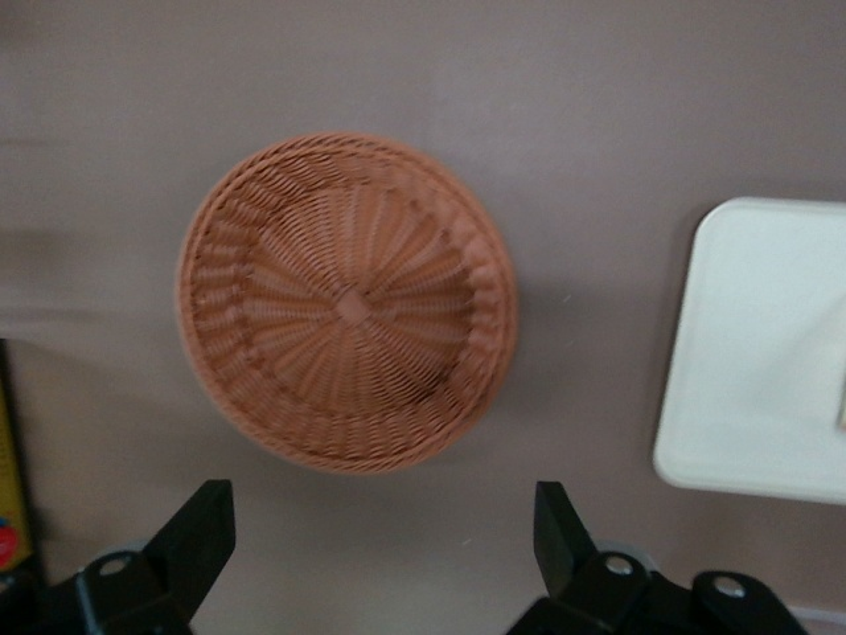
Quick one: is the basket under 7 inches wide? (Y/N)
N.
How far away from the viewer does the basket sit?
The basket sits about 18.5 inches away.
